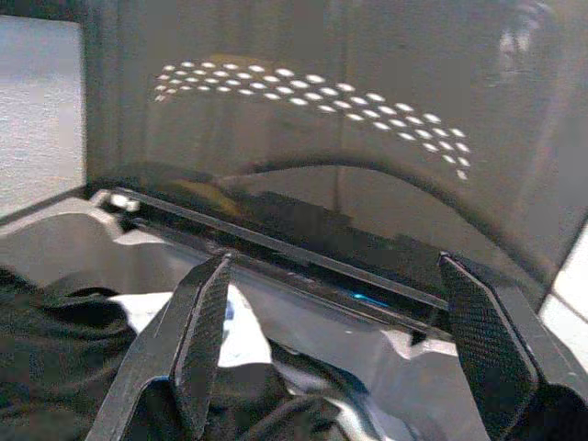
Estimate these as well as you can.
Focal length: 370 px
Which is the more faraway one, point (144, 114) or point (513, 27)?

Point (144, 114)

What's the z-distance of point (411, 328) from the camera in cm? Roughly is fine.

28 centimetres

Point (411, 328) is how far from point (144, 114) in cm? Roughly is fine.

28 centimetres

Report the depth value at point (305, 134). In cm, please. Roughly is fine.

28 centimetres

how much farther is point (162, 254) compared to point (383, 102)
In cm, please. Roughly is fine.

9 centimetres

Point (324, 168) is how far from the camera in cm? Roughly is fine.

28 centimetres

